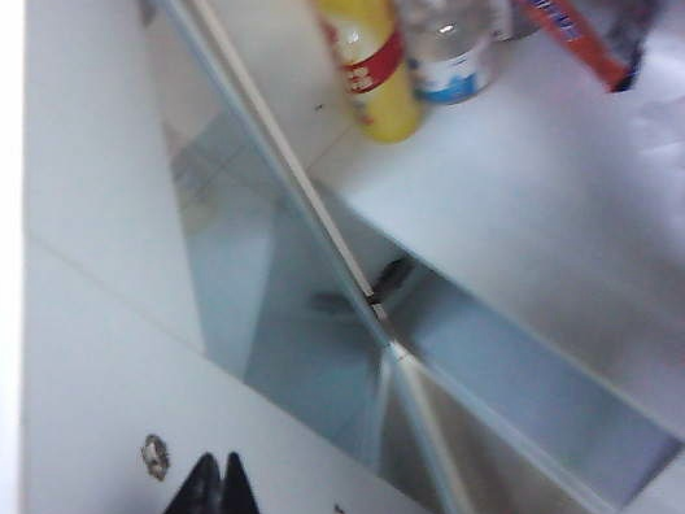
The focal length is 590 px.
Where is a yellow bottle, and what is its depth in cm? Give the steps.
Pixel: (361, 36)
Endpoints: (328, 41), (396, 24)
Apparent size = √((396 - 328)² + (41 - 24)²) = 70 px
Actual size ≈ 5.4 cm
Depth = focal length × actual size / apparent size = 590 × 5.4 / 70 = 45.5 cm
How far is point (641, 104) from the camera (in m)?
0.506
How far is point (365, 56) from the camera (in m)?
0.478
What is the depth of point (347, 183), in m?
0.572
